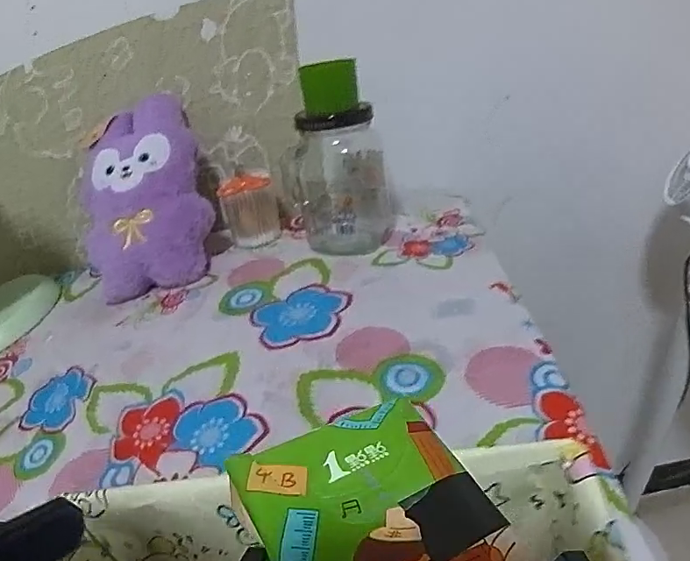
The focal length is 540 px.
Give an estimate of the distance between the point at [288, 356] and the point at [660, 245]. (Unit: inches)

22.9 inches

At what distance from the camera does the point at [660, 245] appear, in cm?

68.7 centimeters

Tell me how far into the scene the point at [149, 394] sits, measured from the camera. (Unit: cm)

38.6 centimeters

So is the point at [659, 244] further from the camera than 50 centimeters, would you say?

Yes

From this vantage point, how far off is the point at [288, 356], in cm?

39.8 centimeters

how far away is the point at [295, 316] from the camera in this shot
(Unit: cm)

44.4 centimeters

